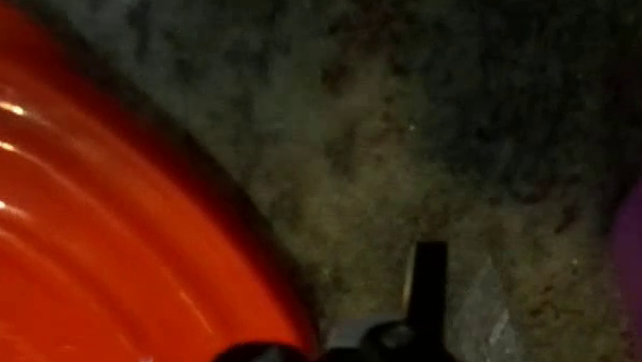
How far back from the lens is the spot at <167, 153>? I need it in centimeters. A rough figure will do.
20 centimeters.

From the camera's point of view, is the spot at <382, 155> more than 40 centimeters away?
No.

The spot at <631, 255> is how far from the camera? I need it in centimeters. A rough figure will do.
19 centimeters.

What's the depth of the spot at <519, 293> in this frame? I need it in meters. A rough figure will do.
0.23 meters.

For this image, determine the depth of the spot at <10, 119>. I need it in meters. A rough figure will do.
0.20 meters.

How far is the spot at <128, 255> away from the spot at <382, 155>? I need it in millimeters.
71 millimeters.

